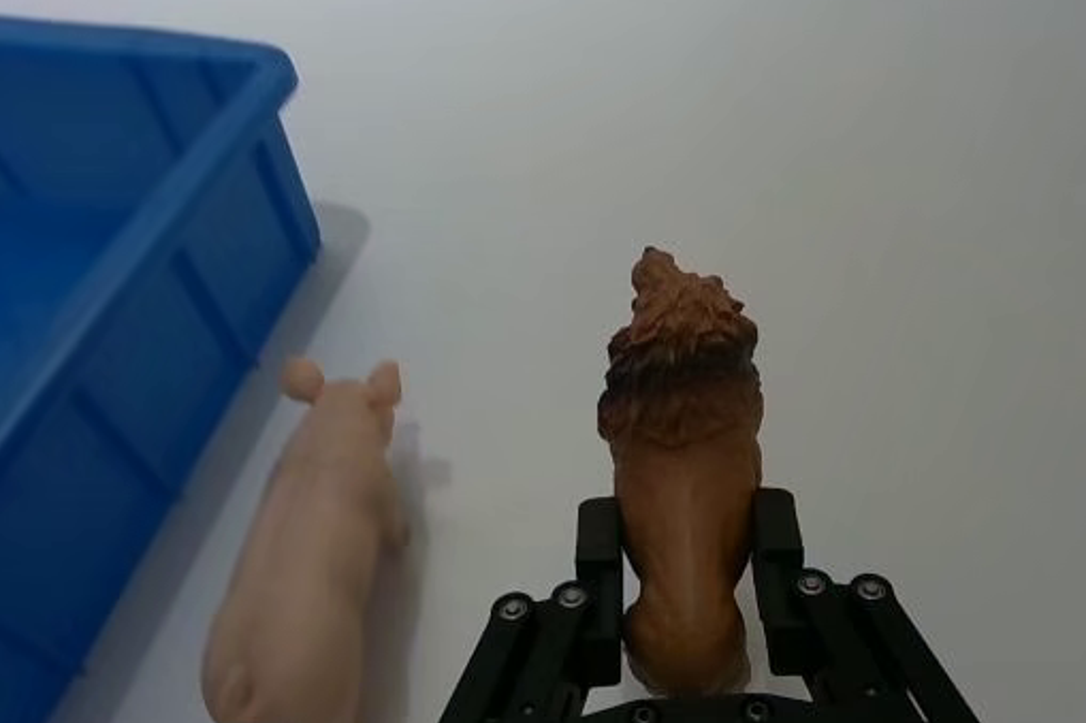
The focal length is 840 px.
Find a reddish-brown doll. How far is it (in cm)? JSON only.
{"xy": [679, 414], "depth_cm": 15.9}
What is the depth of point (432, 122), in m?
0.350
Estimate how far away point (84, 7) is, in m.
0.402
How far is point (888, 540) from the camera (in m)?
0.229
